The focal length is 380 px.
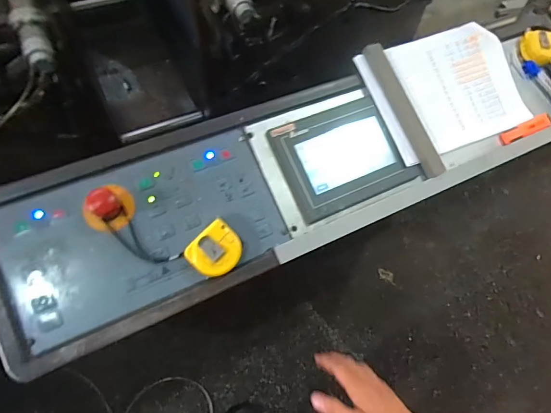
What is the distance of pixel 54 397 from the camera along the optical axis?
4.235 feet

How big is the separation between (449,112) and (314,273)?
0.980 m

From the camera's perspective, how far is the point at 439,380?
52.97 inches

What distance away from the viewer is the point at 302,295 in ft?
4.895

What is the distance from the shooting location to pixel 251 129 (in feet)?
1.926

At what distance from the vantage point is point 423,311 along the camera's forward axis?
1.478 meters

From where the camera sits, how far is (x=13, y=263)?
1.595 ft

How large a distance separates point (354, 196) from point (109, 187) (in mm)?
354

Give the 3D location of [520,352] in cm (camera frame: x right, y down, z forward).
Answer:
(93.7, 55.9, 140.5)

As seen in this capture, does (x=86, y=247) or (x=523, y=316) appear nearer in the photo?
(x=86, y=247)

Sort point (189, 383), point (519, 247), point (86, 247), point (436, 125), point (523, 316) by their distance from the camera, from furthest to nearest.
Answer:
1. point (519, 247)
2. point (523, 316)
3. point (189, 383)
4. point (436, 125)
5. point (86, 247)

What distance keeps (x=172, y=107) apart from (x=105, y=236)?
3.137 ft

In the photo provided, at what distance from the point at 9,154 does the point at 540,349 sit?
180.6 cm

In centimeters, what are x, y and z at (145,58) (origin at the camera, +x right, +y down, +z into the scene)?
(-46.9, -53.5, 138.8)

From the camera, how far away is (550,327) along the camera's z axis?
1.455 m

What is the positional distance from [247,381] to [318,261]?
0.521 metres

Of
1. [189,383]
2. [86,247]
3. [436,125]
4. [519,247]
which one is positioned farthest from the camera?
[519,247]

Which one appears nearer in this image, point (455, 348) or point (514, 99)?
point (514, 99)

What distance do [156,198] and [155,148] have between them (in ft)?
0.248

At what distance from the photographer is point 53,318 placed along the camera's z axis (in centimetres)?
49.1

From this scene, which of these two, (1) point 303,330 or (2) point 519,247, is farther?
(2) point 519,247

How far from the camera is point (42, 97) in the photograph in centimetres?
70.6

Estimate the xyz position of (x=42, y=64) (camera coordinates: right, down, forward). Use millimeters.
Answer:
(-328, -201, 548)
